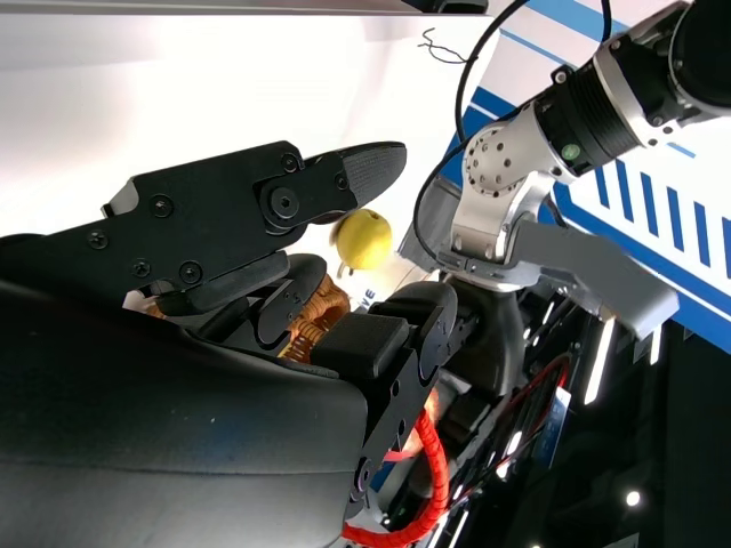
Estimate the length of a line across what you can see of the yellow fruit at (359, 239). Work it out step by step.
Real span: about 5.9 cm
Endpoints: (336, 239), (391, 239)
Apparent span = 391 - 336 = 55 px
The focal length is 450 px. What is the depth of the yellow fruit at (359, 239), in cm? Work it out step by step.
Distance from the camera = focal length * real span / apparent span = 450 * 5.9 / 55 = 48.3 cm
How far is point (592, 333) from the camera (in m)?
5.32
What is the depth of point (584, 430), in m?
4.61
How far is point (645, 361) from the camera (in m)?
4.49
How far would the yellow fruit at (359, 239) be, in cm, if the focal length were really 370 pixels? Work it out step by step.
Distance from the camera = focal length * real span / apparent span = 370 * 5.9 / 55 = 39.7 cm
